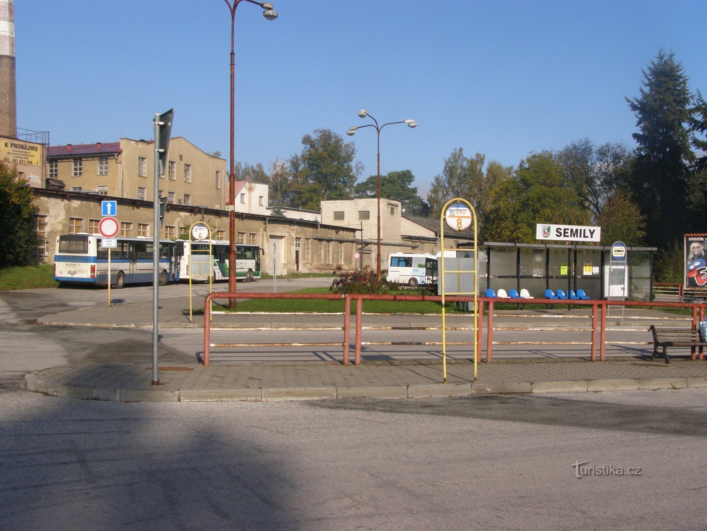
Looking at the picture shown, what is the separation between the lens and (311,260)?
60844 mm

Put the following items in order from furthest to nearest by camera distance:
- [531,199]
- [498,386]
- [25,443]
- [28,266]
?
[531,199] > [28,266] > [498,386] > [25,443]

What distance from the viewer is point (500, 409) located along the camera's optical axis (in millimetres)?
8102

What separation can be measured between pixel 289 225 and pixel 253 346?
46.7 metres

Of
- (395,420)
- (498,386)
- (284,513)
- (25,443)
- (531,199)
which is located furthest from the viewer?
(531,199)

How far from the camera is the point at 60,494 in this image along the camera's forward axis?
15.4 feet

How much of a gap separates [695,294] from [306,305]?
77.4 ft

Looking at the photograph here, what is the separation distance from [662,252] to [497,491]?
54209 millimetres

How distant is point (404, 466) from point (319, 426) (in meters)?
1.62

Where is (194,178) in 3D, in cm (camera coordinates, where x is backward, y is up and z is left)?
(-6231, 892, 1638)

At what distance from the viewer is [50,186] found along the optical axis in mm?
49219

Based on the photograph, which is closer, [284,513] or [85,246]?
[284,513]

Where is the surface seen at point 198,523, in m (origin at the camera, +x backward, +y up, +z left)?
(-4.21, -1.79, 1.08)

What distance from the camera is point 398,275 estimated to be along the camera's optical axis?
42906 millimetres

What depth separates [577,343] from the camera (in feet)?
40.6

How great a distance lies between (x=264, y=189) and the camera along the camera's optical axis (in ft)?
252

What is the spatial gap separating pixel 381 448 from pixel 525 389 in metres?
3.91

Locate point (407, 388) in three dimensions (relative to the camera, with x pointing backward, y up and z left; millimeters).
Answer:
(-8789, -1787, -787)

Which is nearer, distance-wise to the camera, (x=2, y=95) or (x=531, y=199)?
(x=2, y=95)

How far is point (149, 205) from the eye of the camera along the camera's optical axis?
4469 centimetres

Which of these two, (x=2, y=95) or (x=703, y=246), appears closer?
(x=703, y=246)

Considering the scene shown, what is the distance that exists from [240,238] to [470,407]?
46.1m

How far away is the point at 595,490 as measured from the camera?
16.9 ft
